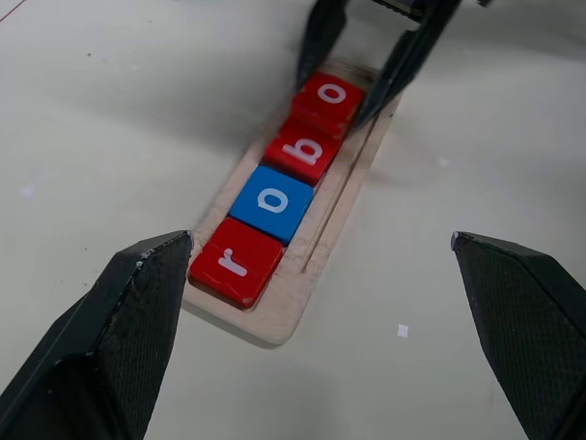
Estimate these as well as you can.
Prompt: Pixel (153, 160): more than 30 centimetres from the lens or not?
Response: no

Prompt: What's the distance between pixel (338, 168) and the wooden tray @ (270, 316), in cm? Roughly is fine. Don't use digits.
Response: eight centimetres

Prompt: closer to camera: the wooden tray @ (270, 316) or pixel (184, 109)?
Response: the wooden tray @ (270, 316)

Prompt: Depth of pixel (319, 251) from the viewer, in cm? Roughly is fine. Don't use digits.
Response: seventeen centimetres

Prompt: the depth at pixel (252, 242), in cm? Roughly is fine. Don't use digits.
Response: seventeen centimetres

Prompt: How far are pixel (319, 251) and pixel (252, 242) from each other, in cm? Roughly is fine. Don't use digits.
Response: three centimetres

